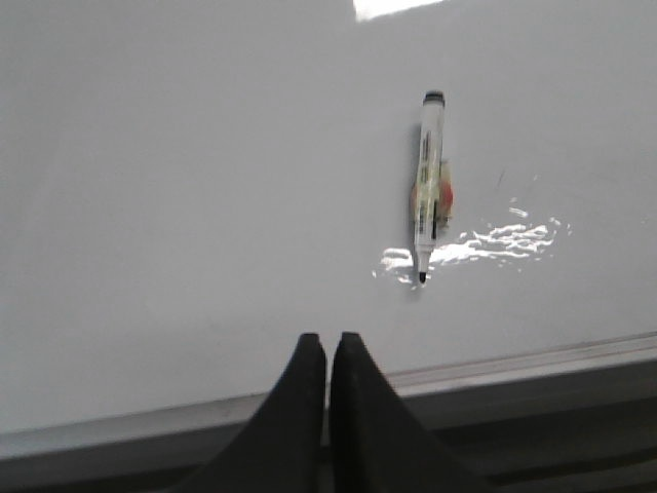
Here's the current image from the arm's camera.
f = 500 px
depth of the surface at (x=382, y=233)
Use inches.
14.6 inches
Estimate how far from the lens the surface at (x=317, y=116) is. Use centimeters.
38.5 centimeters
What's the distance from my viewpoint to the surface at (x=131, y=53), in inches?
15.8 inches
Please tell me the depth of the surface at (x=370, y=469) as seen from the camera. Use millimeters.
66 millimeters
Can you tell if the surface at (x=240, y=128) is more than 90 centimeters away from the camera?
no
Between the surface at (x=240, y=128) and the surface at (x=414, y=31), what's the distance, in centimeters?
15.2 centimeters
